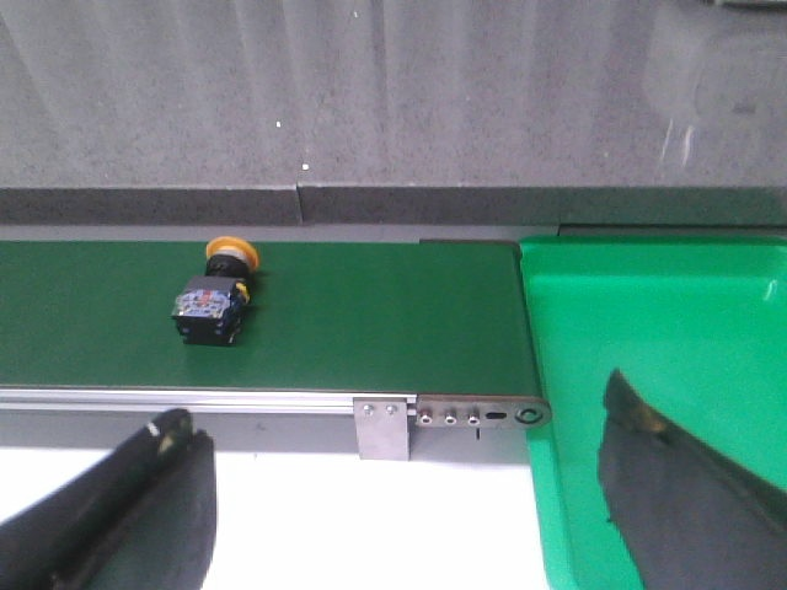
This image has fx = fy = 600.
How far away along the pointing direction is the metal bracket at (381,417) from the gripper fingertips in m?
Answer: 0.228 m
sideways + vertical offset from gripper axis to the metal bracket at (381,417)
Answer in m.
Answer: left 0.010 m; down 0.143 m
